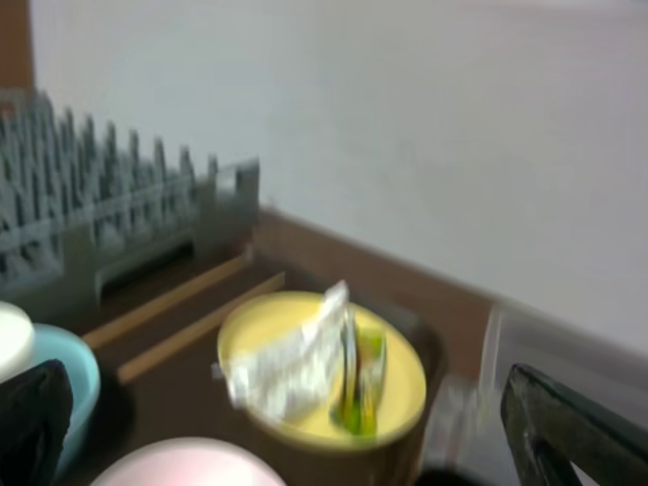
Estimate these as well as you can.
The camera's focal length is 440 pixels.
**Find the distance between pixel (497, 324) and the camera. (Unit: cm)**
About 54.9 centimeters

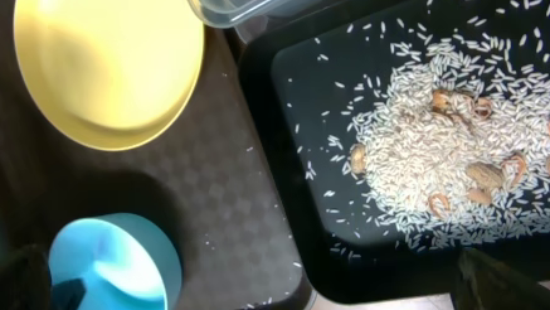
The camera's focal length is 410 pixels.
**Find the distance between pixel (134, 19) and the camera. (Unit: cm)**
About 31.8 centimeters

